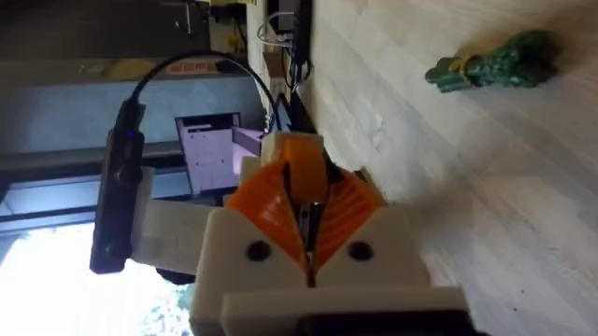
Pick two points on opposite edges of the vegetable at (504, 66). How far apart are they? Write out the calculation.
Physical size: about 8.9 cm
Opposite edges: (438, 88), (558, 49)
Apparent size = sqrt((558 - 438)^2 + (88 - 49)^2) = 126 px
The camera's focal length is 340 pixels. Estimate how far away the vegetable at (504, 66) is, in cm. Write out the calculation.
Distance = focal length * physical size / apparent size = 340 * 8.9 / 126 = 24.0 cm
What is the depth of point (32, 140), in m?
2.679
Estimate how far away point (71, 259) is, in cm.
246.9
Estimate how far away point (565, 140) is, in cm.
21.5
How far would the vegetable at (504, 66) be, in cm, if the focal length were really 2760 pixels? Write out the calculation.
Distance = focal length * physical size / apparent size = 2760 * 8.9 / 126 = 195.0 cm
